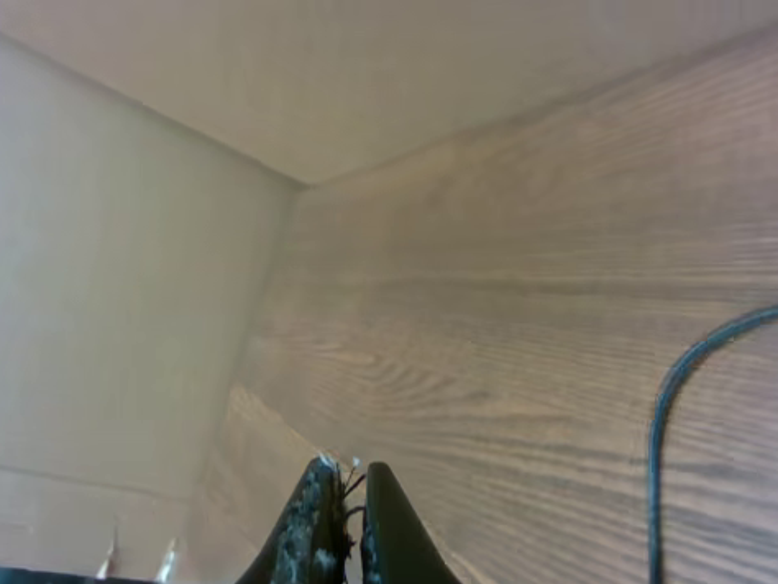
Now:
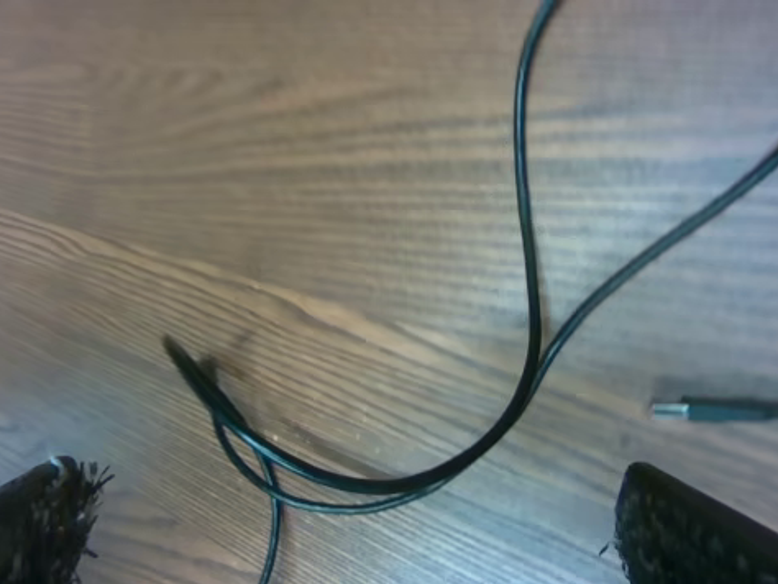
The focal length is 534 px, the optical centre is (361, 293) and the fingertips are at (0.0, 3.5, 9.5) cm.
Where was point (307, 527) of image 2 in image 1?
out of view
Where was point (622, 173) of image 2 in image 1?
[748, 539]
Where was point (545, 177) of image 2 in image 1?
[676, 524]
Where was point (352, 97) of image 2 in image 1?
[532, 416]
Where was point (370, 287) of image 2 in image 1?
out of view
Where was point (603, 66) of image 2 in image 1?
[726, 434]
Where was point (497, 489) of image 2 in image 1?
out of view
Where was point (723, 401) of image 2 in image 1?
out of view
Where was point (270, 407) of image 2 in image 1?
out of view
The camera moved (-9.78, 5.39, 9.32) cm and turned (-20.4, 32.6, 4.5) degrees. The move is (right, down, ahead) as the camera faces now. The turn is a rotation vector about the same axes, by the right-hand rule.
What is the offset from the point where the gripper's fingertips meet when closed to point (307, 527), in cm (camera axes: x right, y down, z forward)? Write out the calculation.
Match in image 1: out of view, so can't triangulate
Depth by eye: about 29.6 cm
Right of the camera = (x - centre x) * depth / focal length = (307 - 361) * 29.6 / 534 = -3.0 cm
Down from the camera = (y - centre y) * depth / focal length = (527 - 293) * 29.6 / 534 = 13.0 cm
From the fingertips = (right, down, depth) - fingertips = (-3.0, 13.0, 29.6) - (0.0, 3.5, 9.5) = (-3.0, 9.5, 20.1) cm
Would closing now pinch that exact spot? no
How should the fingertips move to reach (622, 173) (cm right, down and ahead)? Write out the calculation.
Match in image 1: (748, 539)
Lens distortion: small
Corrected for the turn = (748, 539) rotated by (20.4, -32.6, -4.5) degrees = (385, 293)
Shift in x = 385 - 622 = -237 px
Pixels from centre = 385 - 361 = 24 px
Depth = (focal length * move right - pixels from centre * move ahead) / shift = (534 * (-9.78) - 24 * 9.32) / (-237) = (-5222.52 - 223.68) / (-237) = -5446.2 / (-237) = 23.0 cm
Right of the camera = (x - centre x) * depth / focal length = (622 - 361) * 23.0 / 534 = 11.2 cm
Down from the camera = (y - centre y) * depth / focal length = (173 - 293) * 23.0 / 534 = -5.2 cm
From the fingertips = (right, down, depth) - fingertips = (11.2, -5.2, 23.0) - (0.0, 3.5, 9.5) = (11.2, -8.7, 13.5) cm
Would closing now pinch that exact spot? no
